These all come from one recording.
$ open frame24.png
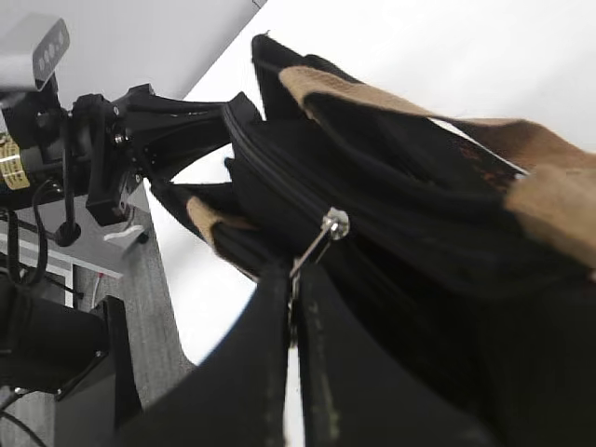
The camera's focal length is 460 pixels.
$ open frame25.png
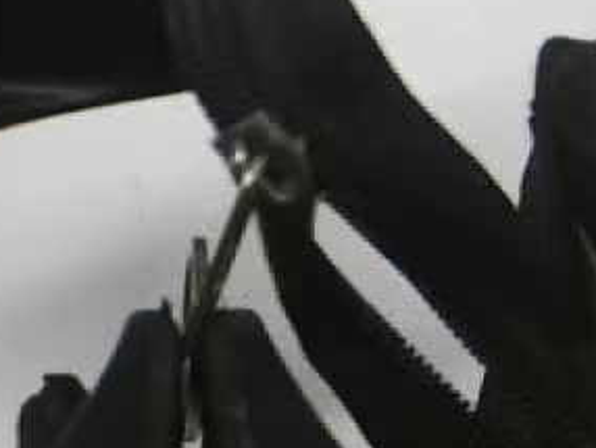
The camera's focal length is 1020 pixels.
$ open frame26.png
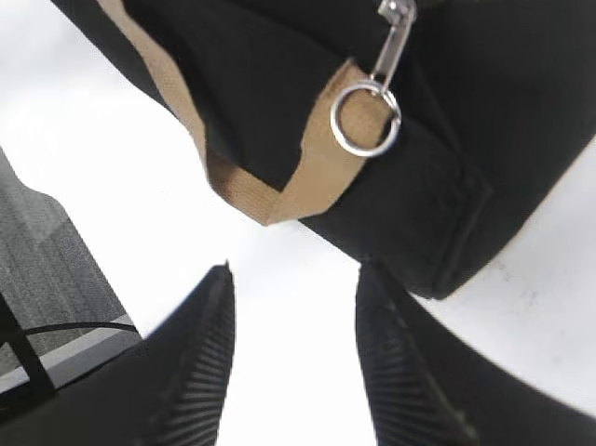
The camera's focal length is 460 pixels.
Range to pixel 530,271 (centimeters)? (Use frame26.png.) 28.1 cm.
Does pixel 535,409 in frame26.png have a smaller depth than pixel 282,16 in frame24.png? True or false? True.
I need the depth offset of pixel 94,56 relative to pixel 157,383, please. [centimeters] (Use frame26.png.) 36.3 cm.
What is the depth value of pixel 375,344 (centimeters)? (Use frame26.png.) 10.0 cm.
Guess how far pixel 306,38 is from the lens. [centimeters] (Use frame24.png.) 55.4 cm.
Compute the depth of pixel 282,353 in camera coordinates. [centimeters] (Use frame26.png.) 32.8 cm.
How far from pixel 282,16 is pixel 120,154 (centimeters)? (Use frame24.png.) 37.4 cm.
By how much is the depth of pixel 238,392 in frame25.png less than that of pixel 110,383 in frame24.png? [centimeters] 36.6 cm.
